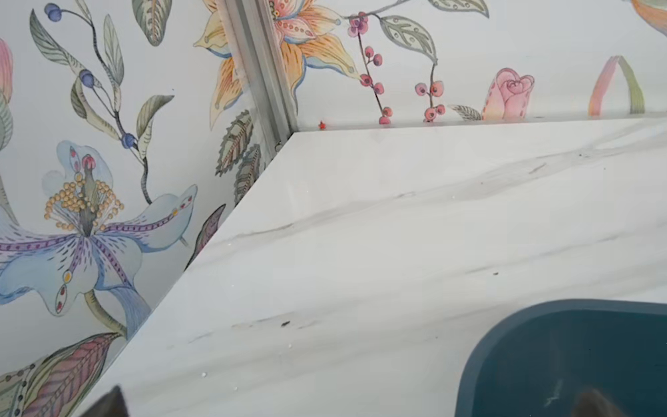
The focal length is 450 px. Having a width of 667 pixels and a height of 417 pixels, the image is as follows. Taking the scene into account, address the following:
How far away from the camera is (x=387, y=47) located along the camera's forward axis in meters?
0.495

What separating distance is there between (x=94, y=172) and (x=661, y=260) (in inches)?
15.87

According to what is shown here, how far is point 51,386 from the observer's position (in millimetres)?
338

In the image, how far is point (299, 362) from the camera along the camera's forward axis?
0.905 ft

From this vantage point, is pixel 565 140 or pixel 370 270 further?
pixel 565 140

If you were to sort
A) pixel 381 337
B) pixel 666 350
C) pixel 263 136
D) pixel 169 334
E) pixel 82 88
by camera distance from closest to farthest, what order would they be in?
pixel 666 350
pixel 381 337
pixel 169 334
pixel 82 88
pixel 263 136

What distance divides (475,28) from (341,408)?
37.5cm

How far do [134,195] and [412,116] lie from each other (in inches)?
12.32

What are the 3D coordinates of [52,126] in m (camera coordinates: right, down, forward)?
(-0.200, -0.056, 0.326)

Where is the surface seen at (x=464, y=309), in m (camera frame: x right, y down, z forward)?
(0.081, 0.056, 0.278)

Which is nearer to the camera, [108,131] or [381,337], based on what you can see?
[381,337]

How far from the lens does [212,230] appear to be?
19.30 inches

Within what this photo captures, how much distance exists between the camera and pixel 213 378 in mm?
282

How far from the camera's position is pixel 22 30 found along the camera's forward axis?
30.1cm

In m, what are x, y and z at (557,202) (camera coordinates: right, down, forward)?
(0.170, -0.005, 0.334)

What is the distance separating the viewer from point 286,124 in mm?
563

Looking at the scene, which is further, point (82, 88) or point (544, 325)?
point (82, 88)

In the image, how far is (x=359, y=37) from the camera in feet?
1.639

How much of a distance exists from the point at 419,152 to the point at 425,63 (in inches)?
4.57

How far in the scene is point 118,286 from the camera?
38.6 centimetres

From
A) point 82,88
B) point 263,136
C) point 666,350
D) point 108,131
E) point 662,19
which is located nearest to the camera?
point 666,350

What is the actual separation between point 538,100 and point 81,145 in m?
0.438

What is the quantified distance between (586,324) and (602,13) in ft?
1.158
